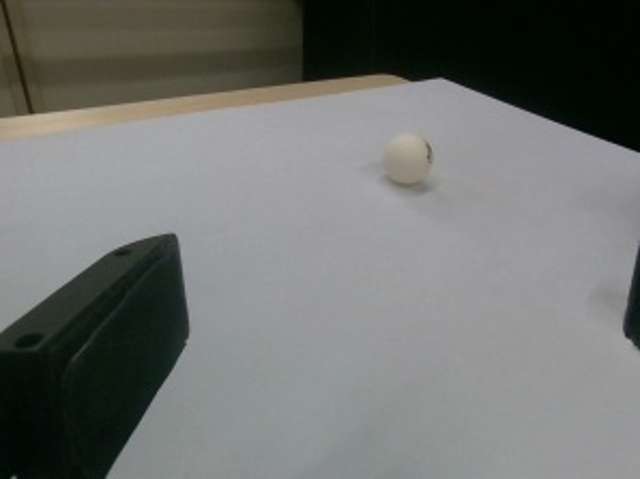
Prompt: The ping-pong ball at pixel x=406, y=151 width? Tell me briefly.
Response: Around 3.4 centimeters across.

